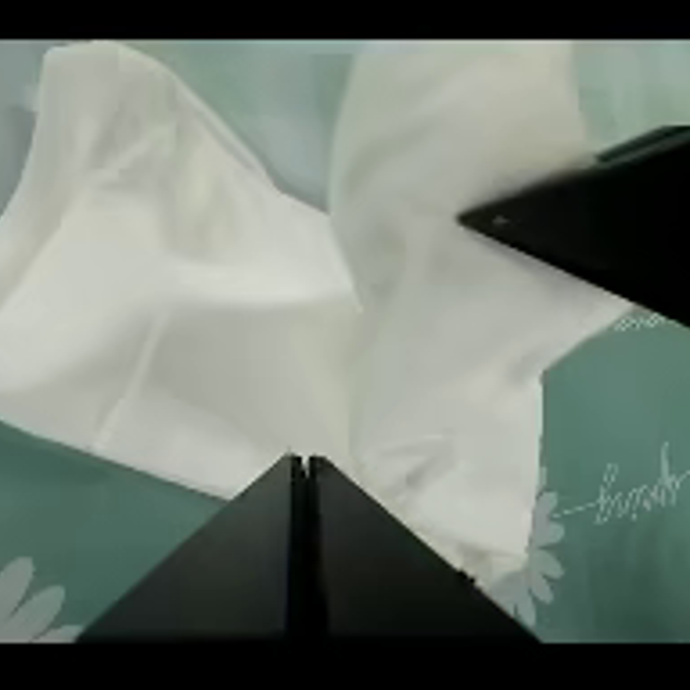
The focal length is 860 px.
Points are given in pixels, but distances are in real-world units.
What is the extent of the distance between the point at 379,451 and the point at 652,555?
0.247m

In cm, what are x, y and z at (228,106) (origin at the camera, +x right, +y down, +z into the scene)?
(-6.1, -12.4, 44.8)

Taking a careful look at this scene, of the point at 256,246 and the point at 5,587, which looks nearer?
the point at 5,587

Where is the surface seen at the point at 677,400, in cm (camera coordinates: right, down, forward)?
(24.2, 4.1, 63.4)

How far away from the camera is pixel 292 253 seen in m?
0.455

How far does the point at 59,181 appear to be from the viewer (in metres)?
0.389

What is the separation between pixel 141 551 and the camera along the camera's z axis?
1.256 feet

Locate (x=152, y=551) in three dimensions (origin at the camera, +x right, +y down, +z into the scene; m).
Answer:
(-0.087, 0.093, 0.386)

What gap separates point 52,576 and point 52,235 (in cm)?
14.9

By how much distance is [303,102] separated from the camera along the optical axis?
18.76 inches

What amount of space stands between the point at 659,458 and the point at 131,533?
392mm

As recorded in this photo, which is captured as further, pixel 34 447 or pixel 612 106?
pixel 612 106

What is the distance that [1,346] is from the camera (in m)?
0.362

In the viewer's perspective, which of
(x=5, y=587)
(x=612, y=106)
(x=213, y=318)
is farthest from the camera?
(x=612, y=106)

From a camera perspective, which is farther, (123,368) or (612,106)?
(612,106)

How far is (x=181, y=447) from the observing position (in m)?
0.402

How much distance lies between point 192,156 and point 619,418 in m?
0.343

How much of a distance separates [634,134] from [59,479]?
0.487 m

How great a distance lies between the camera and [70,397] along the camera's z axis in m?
0.375

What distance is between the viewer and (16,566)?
1.149 feet

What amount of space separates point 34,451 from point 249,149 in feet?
0.626

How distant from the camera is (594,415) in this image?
580mm

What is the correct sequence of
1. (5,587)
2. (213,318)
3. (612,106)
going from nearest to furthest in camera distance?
(5,587) → (213,318) → (612,106)
